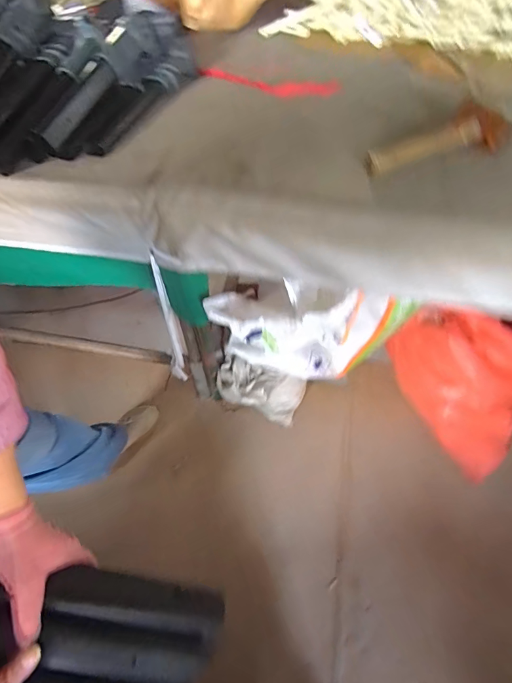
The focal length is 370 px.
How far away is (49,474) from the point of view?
81.1 centimetres

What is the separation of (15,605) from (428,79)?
3.502 feet

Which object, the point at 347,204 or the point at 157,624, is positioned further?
the point at 347,204

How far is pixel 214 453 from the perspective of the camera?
1113 millimetres

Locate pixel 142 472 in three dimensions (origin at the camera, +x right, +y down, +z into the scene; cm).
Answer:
(-32.9, 38.2, 109.0)

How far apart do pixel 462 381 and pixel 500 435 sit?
173 millimetres

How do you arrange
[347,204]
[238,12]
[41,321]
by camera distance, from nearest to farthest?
[347,204] < [238,12] < [41,321]

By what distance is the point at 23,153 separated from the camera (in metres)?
0.674

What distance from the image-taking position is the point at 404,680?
80.5 cm

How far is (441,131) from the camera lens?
2.102 ft

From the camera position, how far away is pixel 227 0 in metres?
0.880

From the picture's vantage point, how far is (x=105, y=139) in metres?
0.719

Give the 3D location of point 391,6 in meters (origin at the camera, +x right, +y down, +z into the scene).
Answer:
(0.318, -0.785, 0.883)

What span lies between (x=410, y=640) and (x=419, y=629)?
32 millimetres

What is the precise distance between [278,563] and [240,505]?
0.177m

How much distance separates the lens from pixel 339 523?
1015 millimetres

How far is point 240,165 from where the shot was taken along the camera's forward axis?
0.632m

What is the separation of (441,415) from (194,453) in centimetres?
71.6

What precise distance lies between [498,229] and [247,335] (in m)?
0.522

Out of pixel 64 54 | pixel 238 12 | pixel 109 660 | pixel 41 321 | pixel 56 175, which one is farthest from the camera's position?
pixel 41 321

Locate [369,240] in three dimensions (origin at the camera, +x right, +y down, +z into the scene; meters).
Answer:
(0.185, -0.164, 0.610)

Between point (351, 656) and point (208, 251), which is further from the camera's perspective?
point (351, 656)

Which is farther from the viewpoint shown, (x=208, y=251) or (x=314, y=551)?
(x=314, y=551)
